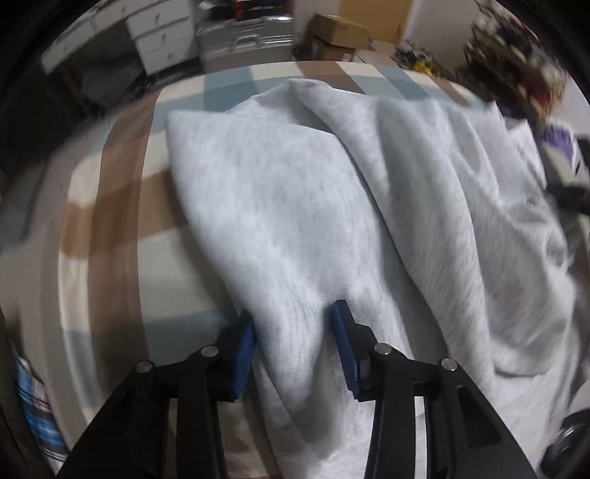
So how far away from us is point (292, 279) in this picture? 11.1 cm
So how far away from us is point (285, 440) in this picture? 9.2 cm
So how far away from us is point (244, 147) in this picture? 12.2 cm
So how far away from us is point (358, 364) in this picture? 7.1 cm
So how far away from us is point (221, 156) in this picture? 11.9 cm
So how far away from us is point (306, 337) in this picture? 10.1 cm
